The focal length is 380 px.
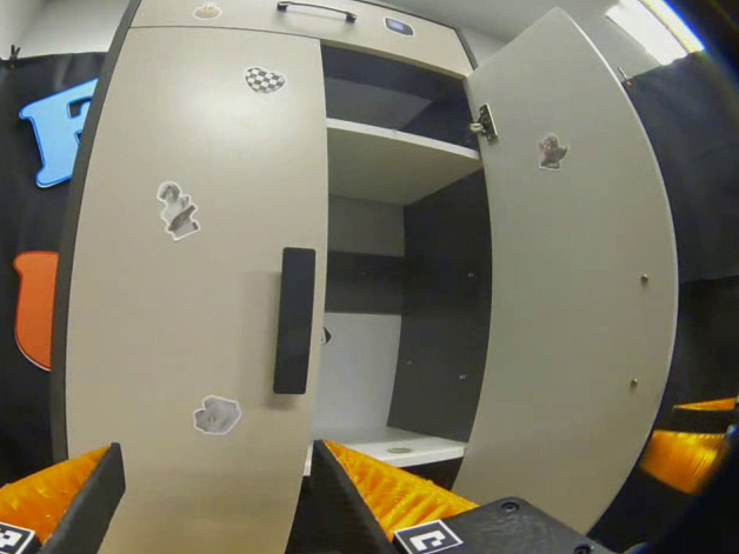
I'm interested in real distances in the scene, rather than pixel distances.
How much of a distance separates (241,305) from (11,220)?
2.044 feet

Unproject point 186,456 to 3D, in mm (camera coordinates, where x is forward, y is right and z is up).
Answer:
(283, -156, -195)

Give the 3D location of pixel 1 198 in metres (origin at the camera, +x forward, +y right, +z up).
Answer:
(0.473, -0.718, 0.202)

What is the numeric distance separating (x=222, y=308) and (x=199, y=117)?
217 millimetres

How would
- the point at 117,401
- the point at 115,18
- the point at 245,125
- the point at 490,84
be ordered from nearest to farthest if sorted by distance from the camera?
the point at 117,401
the point at 245,125
the point at 490,84
the point at 115,18

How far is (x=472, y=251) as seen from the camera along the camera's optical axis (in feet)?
1.77

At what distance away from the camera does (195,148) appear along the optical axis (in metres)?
0.31

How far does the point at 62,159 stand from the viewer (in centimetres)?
55.7

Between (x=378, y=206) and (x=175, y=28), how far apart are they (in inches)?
19.74

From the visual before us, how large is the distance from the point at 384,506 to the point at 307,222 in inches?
11.66

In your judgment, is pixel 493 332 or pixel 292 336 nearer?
pixel 292 336

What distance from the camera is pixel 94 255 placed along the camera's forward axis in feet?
0.85

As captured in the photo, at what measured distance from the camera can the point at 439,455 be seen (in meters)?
0.44

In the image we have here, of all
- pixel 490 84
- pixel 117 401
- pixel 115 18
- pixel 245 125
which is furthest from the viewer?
pixel 115 18

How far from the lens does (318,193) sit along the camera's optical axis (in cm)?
35.8

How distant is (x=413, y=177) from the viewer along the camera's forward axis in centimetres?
57.0

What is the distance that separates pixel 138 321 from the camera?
0.28 meters

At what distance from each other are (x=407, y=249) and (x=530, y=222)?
0.34 m

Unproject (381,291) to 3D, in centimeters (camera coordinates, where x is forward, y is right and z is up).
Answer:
(71.7, 2.4, -3.0)

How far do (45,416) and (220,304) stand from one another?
1.862ft

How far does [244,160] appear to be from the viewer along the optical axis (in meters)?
0.33

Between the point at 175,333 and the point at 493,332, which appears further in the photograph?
the point at 493,332

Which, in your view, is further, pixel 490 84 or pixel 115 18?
pixel 115 18
